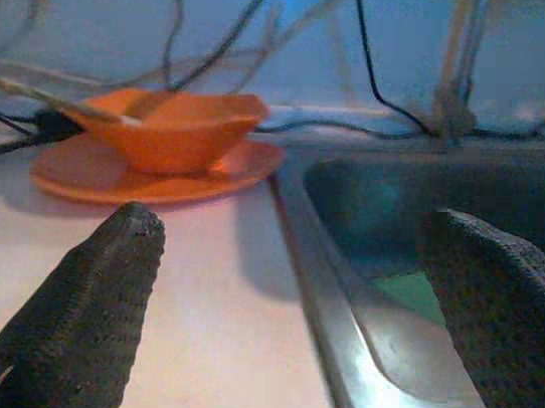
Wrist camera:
If I'm looking through this camera, how far away is the point at <17, 263>? (Unit: cm)
Answer:
24.3 cm.
the camera and the point at <464, 88> less than 30 cm apart? (Y/N)
Answer:
N.
The orange plate at pixel <149, 188> or the point at <453, 312>, farther from camera?
Answer:
The orange plate at pixel <149, 188>.
How far is the point at <449, 302> to the orange plate at pixel <149, 188>? (Unit: cm)
Answer:
29.8 cm.
What is the true 3D distance from the point at <485, 146> to the point at <17, 263>? (Unit: cm)
Answer:
57.7 cm.
How much distance separates the camera from the point at <449, 302>? (Unit: cm)
Answer:
8.9 cm.
